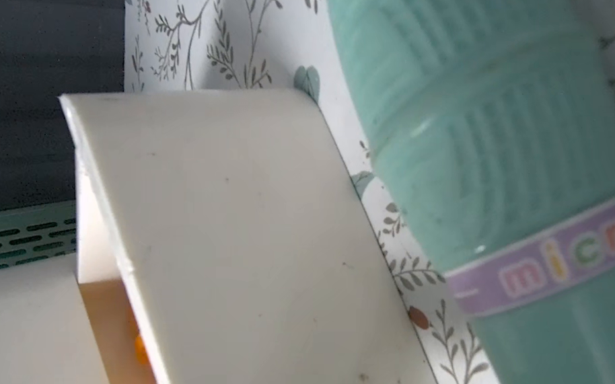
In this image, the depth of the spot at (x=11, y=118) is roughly 47.9 centimetres.
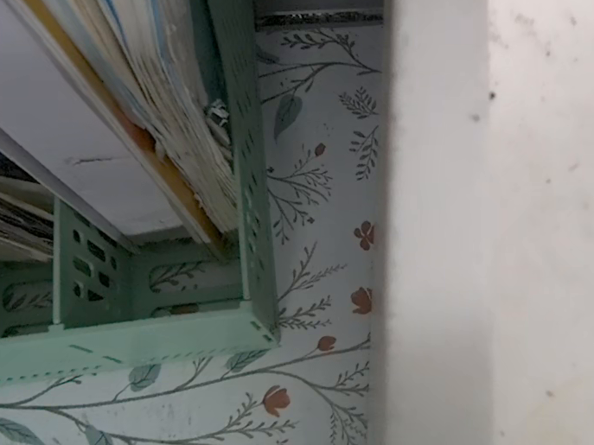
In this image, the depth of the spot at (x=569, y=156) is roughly 10.9 centimetres.
